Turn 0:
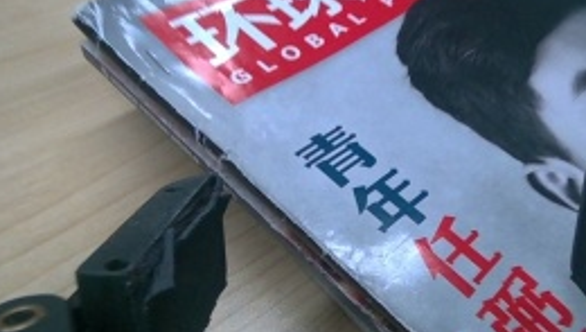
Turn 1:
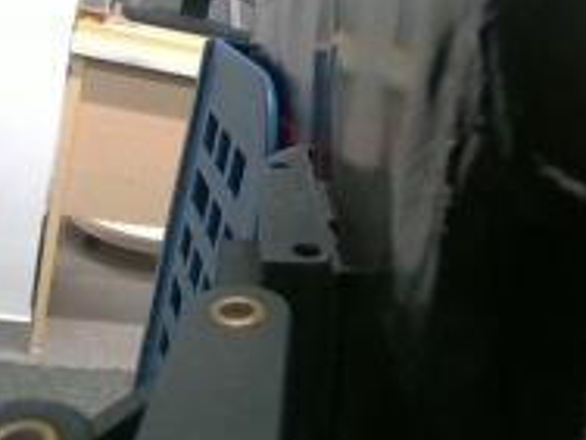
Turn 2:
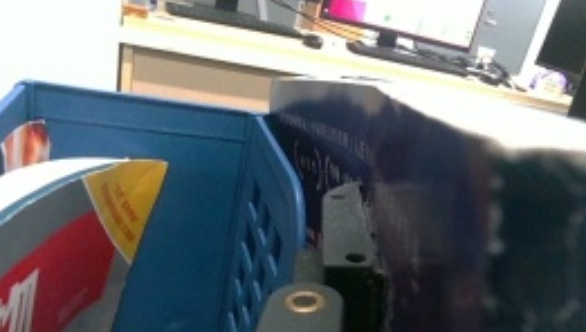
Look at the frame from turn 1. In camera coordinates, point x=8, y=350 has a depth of 150 cm.
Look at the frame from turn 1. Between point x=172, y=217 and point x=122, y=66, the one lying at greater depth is point x=122, y=66.
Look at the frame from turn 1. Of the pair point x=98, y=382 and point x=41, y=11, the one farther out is point x=98, y=382.
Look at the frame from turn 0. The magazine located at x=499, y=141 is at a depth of 14 cm.
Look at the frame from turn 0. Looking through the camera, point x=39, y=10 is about 23 cm away.
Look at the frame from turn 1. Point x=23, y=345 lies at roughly 152 cm from the camera.
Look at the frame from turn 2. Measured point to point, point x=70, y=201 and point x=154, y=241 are 7 cm apart.
